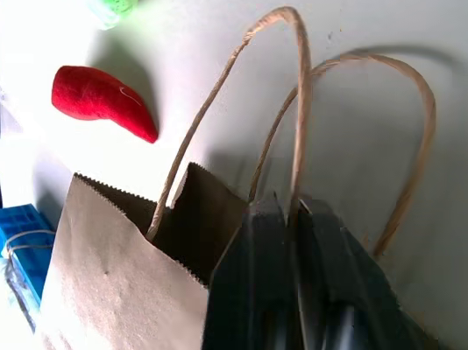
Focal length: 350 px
Hey, quick question: would the red fabric at (85, 93) be too wide for the gripper if the fingers open to 3 in? Return a boolean.
false
right or left: to end up in the horizontal centre of the frame, which way does the red fabric at (85, 93) move?
right
